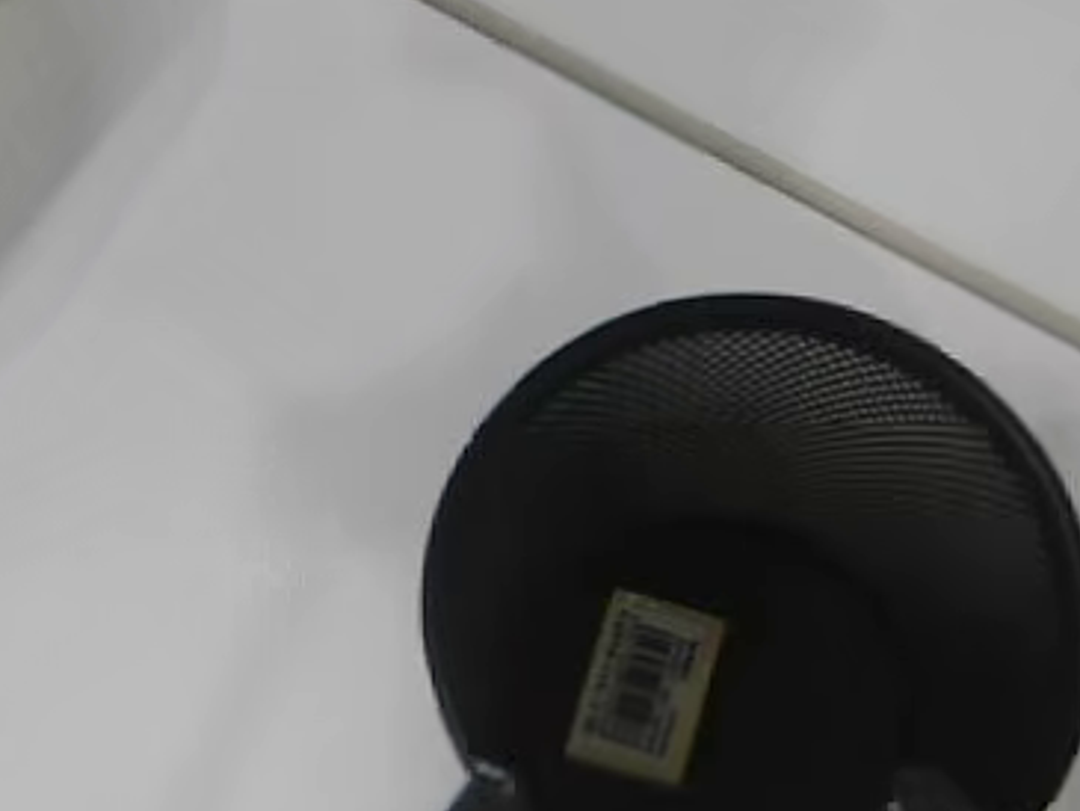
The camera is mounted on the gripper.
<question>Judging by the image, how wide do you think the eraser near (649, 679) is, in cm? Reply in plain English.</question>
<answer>The eraser near (649, 679) has a width of 2.2 centimetres.</answer>
